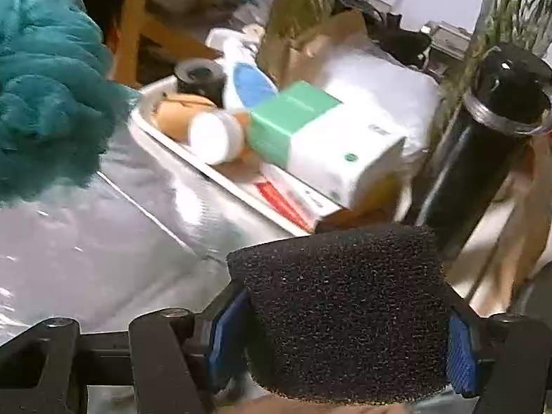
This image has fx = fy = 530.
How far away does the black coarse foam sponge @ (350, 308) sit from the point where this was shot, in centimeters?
About 12.4 centimeters.

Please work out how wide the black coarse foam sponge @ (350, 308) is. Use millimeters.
About 48 millimeters.

